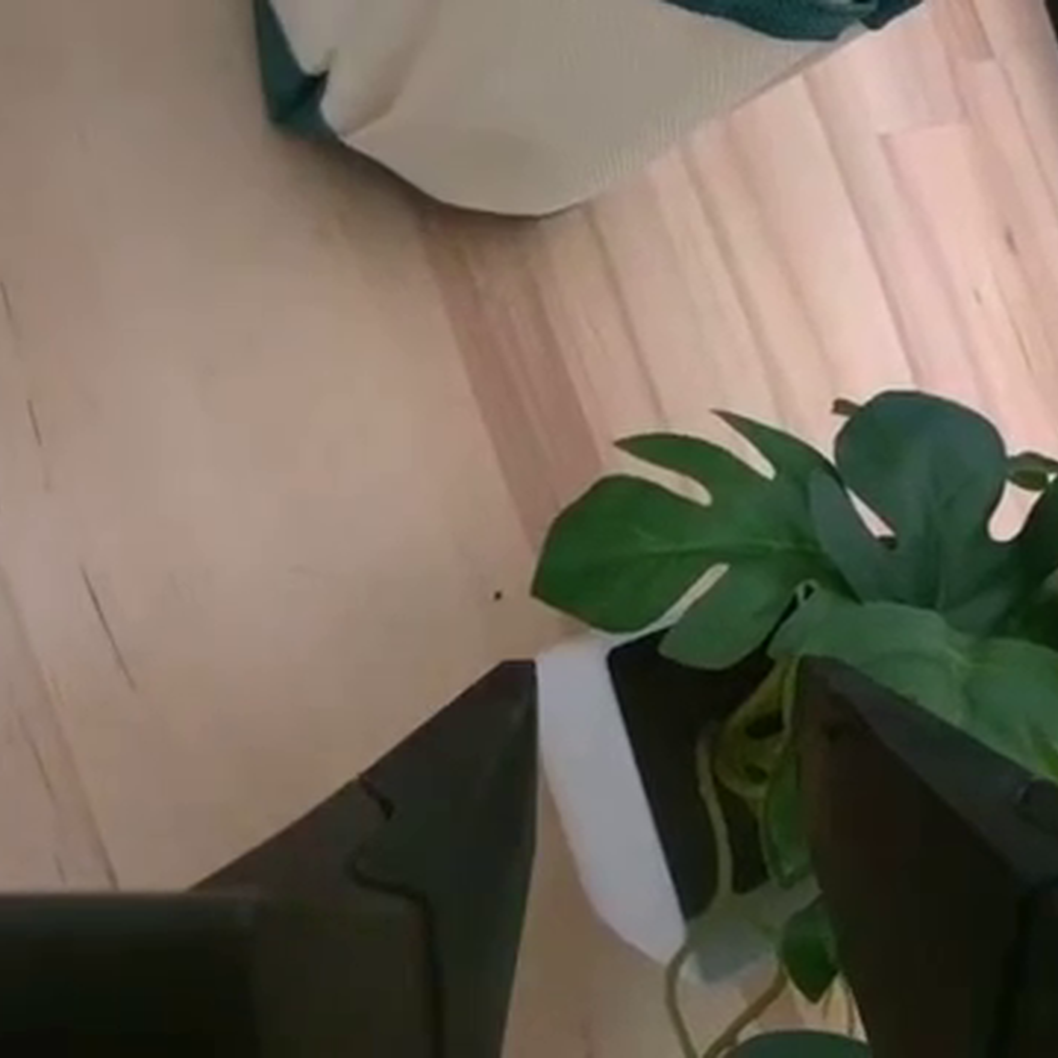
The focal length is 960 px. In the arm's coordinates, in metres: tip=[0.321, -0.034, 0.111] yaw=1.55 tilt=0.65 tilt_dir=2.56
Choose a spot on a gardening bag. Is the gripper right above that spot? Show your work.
Gardening bag: at (515, 101)
Where the gripper would land: (424, 701)
Offset right in the picture ≈ 0.003 m
Offset up in the picture ≈ 0.124 m
Picture right, in the arm's axes = (cos(yaw), sin(yaw)) = (cos(1.55), sin(1.55)) = (0.021, 1.000)
Picture up, in the arm's axes = (-sin(yaw), cos(yaw)) = (-1.000, 0.021)
Move = offset right × picture right + offset up × picture up = 0.003 × (0.021, 1.000) + 0.124 × (-1.000, 0.021) = (-0.124, 0.006) m
New position = tip + move = (0.321, -0.034) + (-0.124, 0.006) = (0.197, -0.028) m
Distance to move = √((-0.124)² + 0.006²) = 0.124 m
Lined up (within 0.02 m)? 0.124 ≥ 0.02, so no
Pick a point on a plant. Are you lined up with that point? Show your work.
Plant: at (980, 612)
Where the gripper would land: (424, 701)
Offset right in the picture ≈ 0.058 m
Offset up in the picture ≈ 0.013 m
Picture right, in the arm's axes = (cos(yaw), sin(yaw)) = (cos(1.55), sin(1.55)) = (0.021, 1.000)
Picture up, in the arm's axes = (-sin(yaw), cos(yaw)) = (-1.000, 0.021)
Move = offset right × picture right + offset up × picture up = 0.058 × (0.021, 1.000) + 0.013 × (-1.000, 0.021) = (-0.012, 0.058) m
New position = tip + move = (0.321, -0.034) + (-0.012, 0.058) = (0.309, 0.024) m
Distance to move = √((-0.012)² + 0.058²) = 0.059 m
Lined up (within 0.02 m)? 0.059 ≥ 0.02, so no
